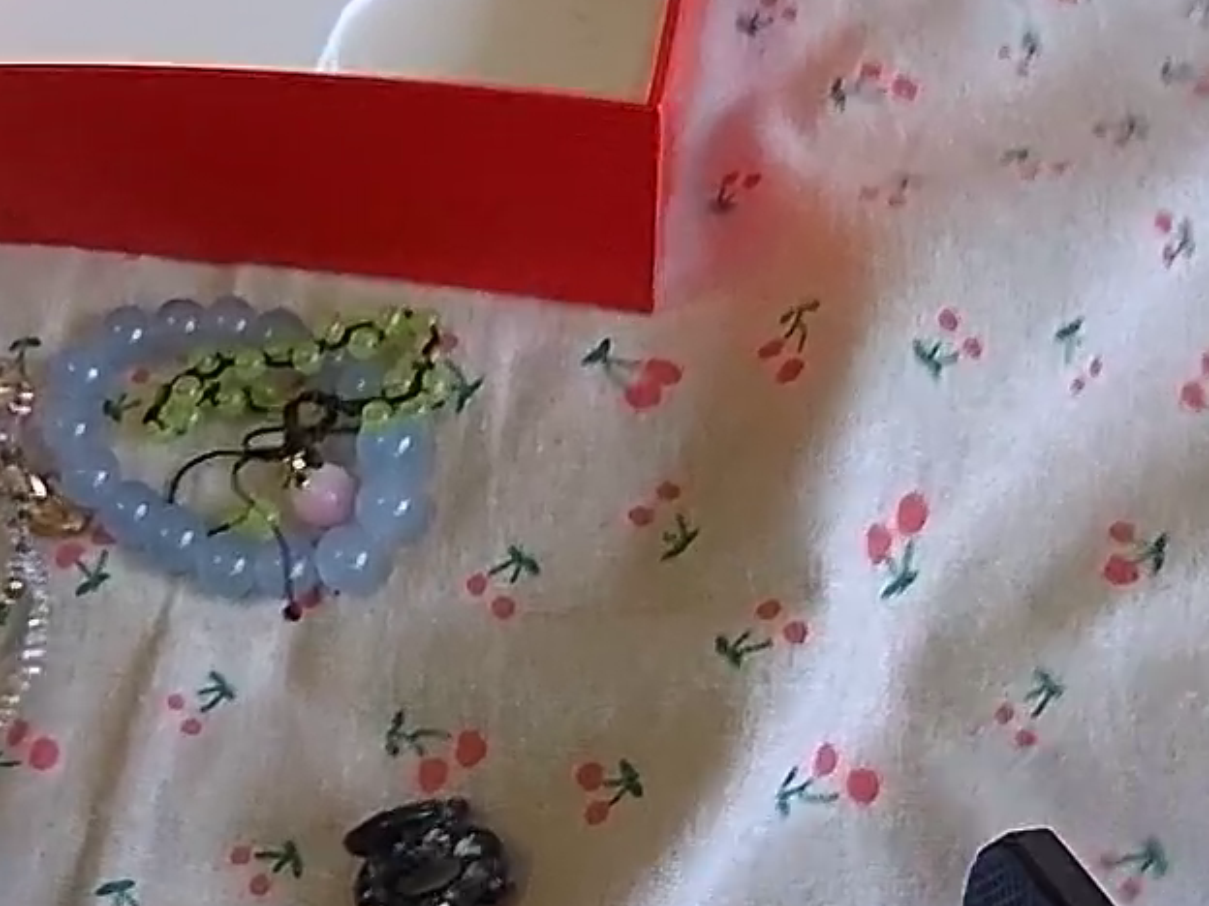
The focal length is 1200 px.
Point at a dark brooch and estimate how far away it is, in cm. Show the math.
Position in the image: (429, 870)
Edge pixels: (353, 887), (512, 860)
Size in the image = sqrt((512 - 353)^2 + (887 - 860)^2) = 161 px
True size: about 2.5 cm
Depth = focal length * true size / size in the image = 1200 * 2.5 / 161 = 18.6 cm
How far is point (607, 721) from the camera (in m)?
0.183
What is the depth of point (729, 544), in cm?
18.8
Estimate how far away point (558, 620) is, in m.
0.197
